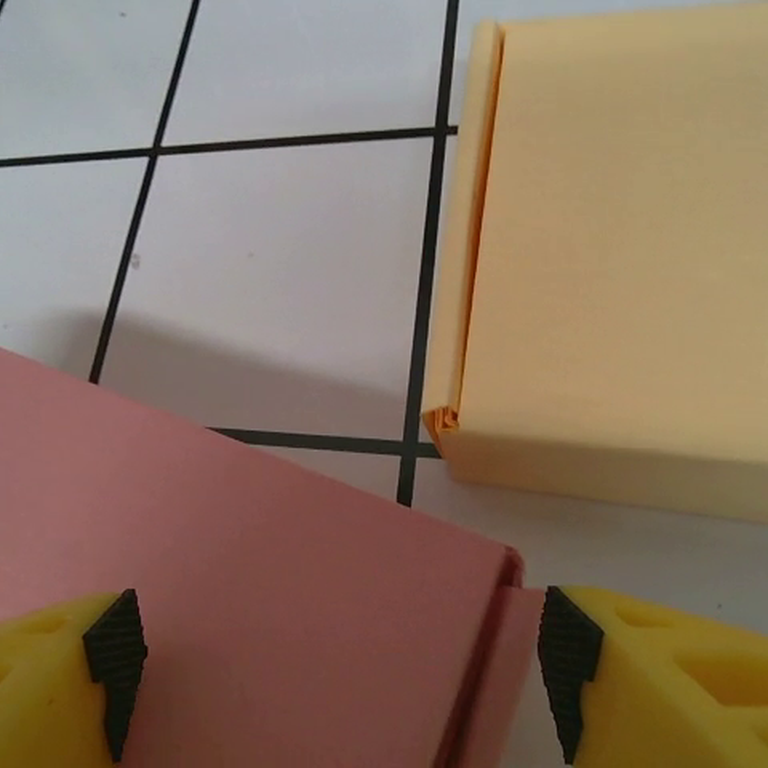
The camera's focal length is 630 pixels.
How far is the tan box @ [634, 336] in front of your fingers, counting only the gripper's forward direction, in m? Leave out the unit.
0.041
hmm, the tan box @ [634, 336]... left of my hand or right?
right
